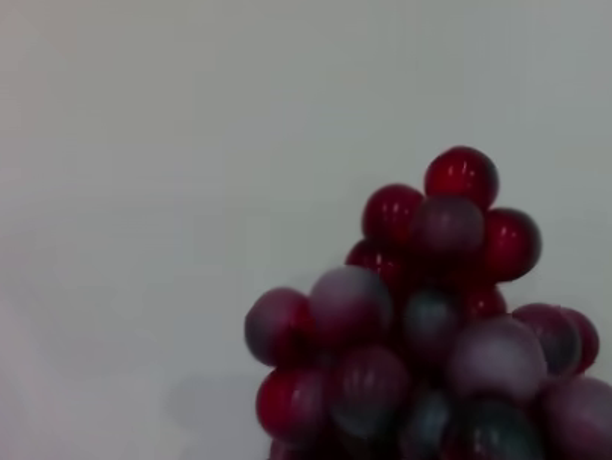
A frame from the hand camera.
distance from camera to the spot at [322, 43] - 0.35 m
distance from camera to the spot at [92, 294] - 0.27 m
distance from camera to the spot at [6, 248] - 0.29 m
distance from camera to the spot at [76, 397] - 0.25 m
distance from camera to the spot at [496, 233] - 0.20 m
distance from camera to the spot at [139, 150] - 0.32 m
